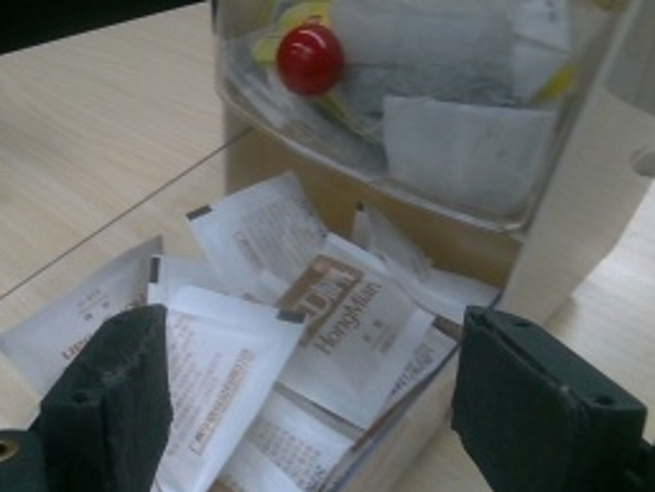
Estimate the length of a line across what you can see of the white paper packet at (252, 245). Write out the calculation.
Real size ≈ 4.5 cm
Edge pixels: (215, 267), (312, 212)
Size in pixels = √((312 − 215)² + (267 − 212)²) = 112 px
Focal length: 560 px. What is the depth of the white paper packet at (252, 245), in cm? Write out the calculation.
Depth = focal length × real size ÷ size in pixels = 560 × 4.5 ÷ 112 = 22.5 cm
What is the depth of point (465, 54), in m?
0.123
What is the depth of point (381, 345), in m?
0.183
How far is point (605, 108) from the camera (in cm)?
12.7
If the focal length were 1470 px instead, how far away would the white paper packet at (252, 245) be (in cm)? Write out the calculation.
Depth = focal length × real size ÷ size in pixels = 1470 × 4.5 ÷ 112 = 59.1 cm
